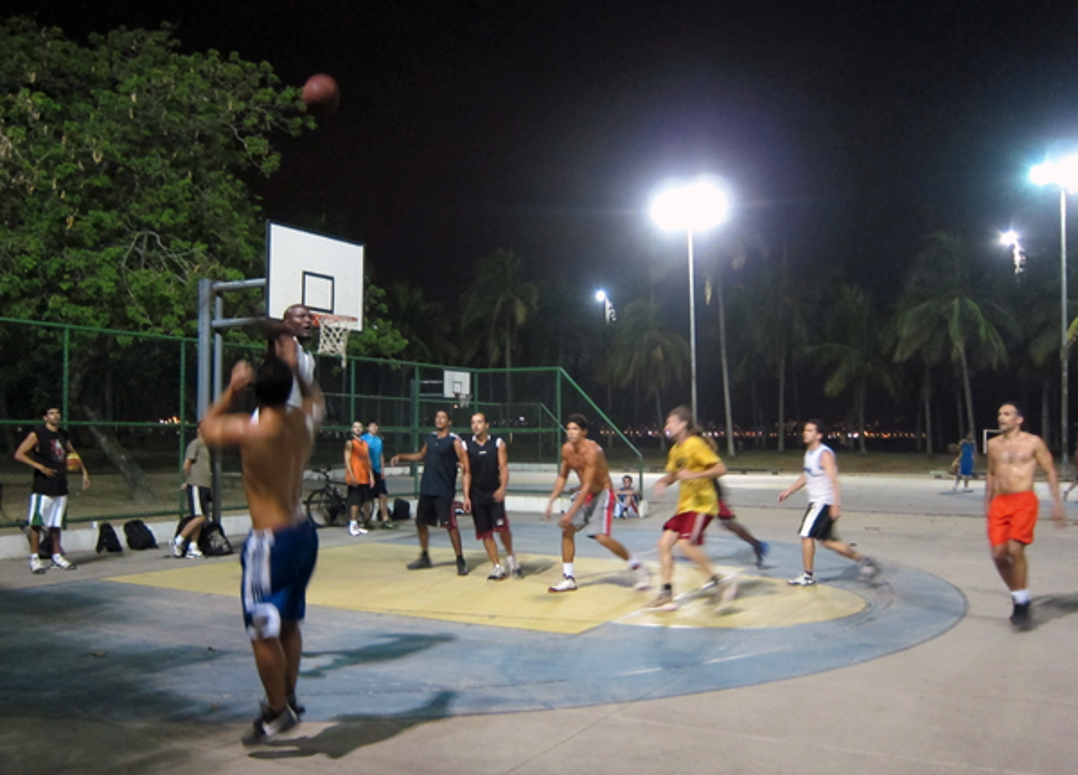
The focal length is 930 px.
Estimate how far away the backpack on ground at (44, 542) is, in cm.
1114.1
